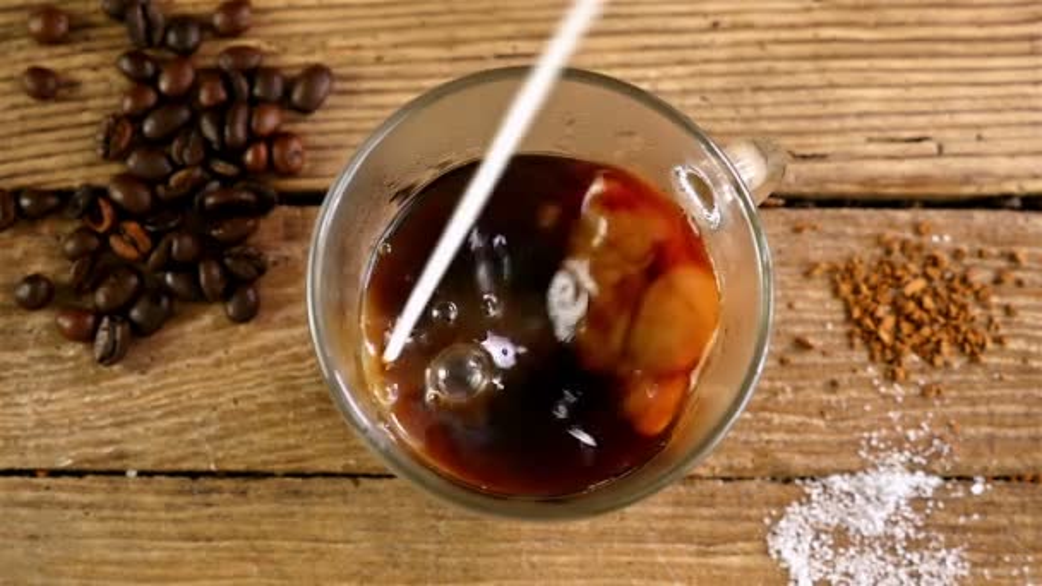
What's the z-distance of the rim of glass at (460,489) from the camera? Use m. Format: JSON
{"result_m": 0.339}
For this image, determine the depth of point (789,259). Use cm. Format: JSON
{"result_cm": 40.9}
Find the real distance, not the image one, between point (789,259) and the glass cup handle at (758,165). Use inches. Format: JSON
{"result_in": 2.0}
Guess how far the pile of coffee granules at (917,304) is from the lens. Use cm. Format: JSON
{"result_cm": 40.7}
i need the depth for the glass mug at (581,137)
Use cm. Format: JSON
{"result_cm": 36.4}
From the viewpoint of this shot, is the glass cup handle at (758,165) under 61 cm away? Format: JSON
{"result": true}
